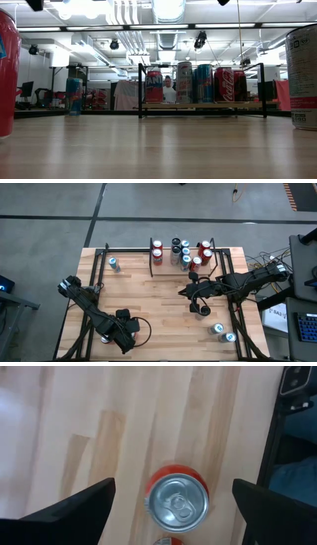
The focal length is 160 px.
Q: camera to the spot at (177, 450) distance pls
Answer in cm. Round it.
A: 26 centimeters
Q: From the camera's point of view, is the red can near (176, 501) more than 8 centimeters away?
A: yes
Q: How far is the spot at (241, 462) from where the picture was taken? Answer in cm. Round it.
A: 26 centimeters
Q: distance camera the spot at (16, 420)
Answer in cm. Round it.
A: 26 centimeters
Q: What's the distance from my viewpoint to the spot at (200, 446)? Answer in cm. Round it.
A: 26 centimeters
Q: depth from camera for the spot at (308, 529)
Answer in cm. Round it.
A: 6 centimeters
